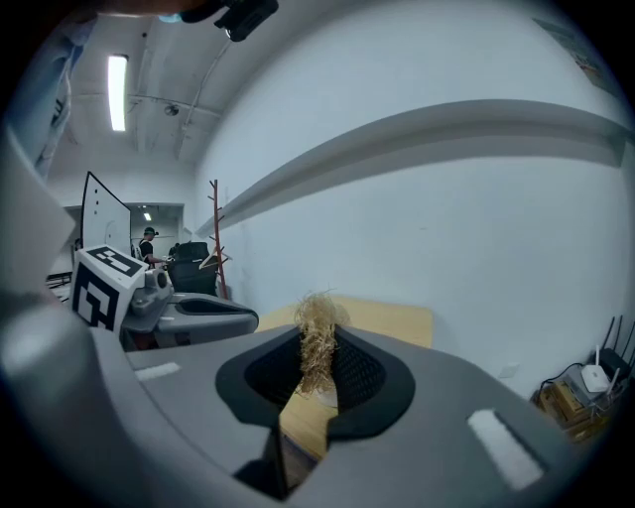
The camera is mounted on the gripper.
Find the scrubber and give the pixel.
(318, 341)

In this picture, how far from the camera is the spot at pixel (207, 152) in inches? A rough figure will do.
74

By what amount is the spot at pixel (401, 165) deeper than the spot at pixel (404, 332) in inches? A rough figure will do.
5

